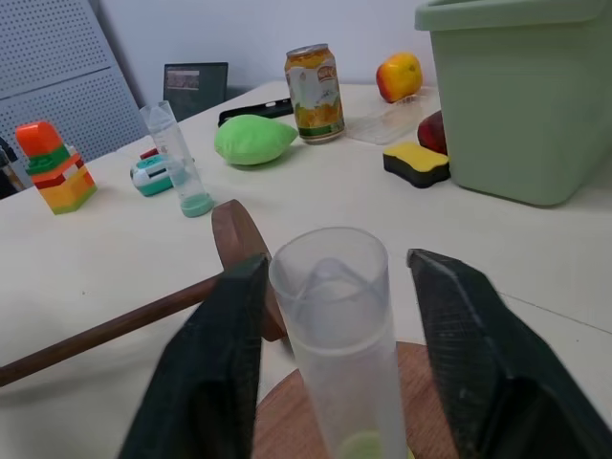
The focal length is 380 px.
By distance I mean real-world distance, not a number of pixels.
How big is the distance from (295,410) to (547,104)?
0.249 meters

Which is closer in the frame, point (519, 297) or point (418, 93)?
point (519, 297)

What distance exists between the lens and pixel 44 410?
0.231 m

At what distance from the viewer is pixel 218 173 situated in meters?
0.505

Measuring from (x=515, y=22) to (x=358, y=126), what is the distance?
0.309 metres

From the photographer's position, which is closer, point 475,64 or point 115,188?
point 475,64

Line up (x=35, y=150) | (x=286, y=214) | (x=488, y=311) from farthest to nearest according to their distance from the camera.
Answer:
(x=35, y=150) > (x=286, y=214) > (x=488, y=311)

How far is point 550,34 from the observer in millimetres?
226

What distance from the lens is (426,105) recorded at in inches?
21.26

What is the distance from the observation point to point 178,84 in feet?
3.536

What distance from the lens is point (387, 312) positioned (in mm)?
103

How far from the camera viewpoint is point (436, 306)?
8.4 centimetres

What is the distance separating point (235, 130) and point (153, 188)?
13.1 centimetres

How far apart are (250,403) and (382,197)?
31.5 centimetres

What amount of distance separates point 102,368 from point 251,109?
534 millimetres

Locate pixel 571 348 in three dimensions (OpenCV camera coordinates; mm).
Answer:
(141, 63, 195)

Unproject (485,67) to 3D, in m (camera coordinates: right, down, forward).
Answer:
(0.132, -0.116, 0.267)

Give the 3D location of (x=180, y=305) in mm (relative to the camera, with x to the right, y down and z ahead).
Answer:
(-71, 45, 220)

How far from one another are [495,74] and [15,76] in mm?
1341

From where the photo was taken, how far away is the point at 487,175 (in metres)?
0.318

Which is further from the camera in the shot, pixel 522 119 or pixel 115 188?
pixel 115 188

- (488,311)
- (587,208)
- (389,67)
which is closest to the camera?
(488,311)

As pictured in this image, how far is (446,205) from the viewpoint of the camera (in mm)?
331
